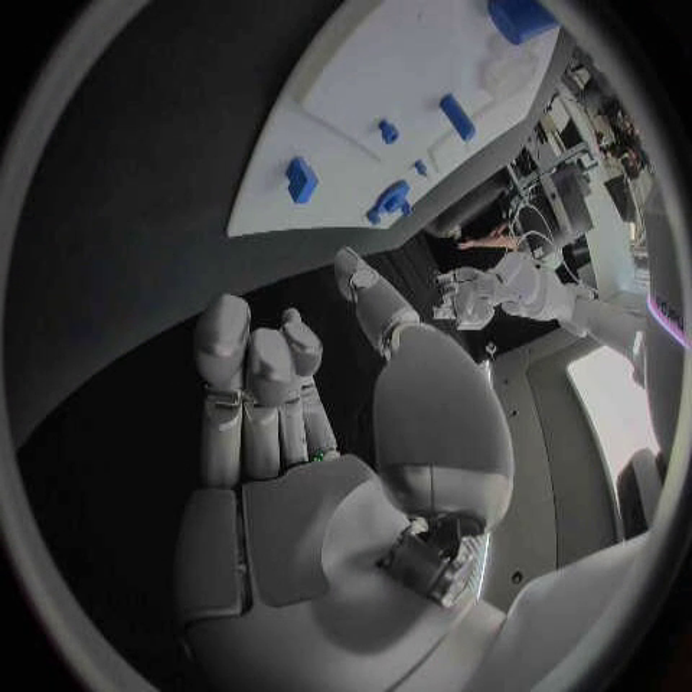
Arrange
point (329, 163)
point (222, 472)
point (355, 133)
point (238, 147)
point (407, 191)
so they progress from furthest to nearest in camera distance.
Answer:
point (407, 191) > point (329, 163) > point (355, 133) > point (238, 147) > point (222, 472)

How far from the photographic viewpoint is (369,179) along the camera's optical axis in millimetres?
205

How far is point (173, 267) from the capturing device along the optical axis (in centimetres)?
12.8

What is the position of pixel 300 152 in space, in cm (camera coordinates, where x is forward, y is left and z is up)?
(11.6, 2.9, 11.5)

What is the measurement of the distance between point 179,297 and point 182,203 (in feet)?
0.35

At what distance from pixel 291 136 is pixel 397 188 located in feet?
0.66

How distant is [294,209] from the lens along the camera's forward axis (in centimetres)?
17.9

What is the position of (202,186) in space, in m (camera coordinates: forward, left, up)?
(0.093, 0.091, 0.084)

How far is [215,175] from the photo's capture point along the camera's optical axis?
0.09 meters

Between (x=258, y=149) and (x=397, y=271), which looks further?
(x=397, y=271)

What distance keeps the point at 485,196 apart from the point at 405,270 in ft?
3.39

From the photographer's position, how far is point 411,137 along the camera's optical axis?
0.512 ft

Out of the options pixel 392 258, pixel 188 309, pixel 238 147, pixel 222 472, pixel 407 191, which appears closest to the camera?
pixel 222 472

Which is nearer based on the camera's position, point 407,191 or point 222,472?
point 222,472

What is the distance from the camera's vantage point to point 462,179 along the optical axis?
0.40 metres

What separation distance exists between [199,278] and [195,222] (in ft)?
0.23

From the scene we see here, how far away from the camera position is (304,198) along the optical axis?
131 millimetres

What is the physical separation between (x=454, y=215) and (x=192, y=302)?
6.004ft

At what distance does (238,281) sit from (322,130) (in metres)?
0.19

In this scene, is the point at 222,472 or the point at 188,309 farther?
the point at 188,309

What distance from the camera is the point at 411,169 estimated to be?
0.23 m

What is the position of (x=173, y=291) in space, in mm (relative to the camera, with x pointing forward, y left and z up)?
(151, 169, 43)

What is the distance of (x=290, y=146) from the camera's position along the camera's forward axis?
10.6cm
